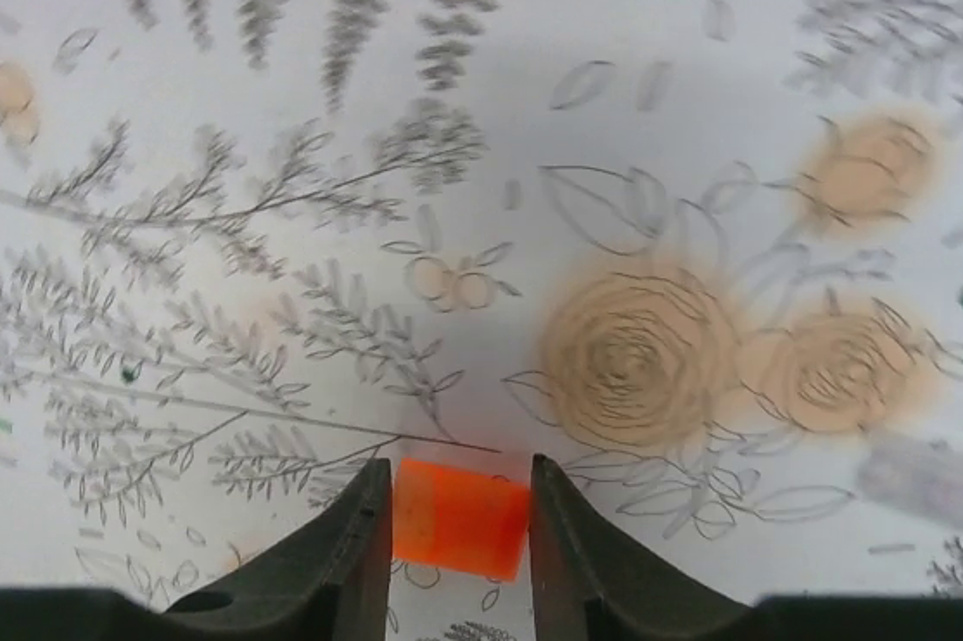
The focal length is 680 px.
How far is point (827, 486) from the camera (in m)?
0.146
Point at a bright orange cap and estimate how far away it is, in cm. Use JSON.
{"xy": [460, 520], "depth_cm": 15.8}
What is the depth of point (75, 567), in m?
0.199
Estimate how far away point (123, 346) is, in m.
0.170
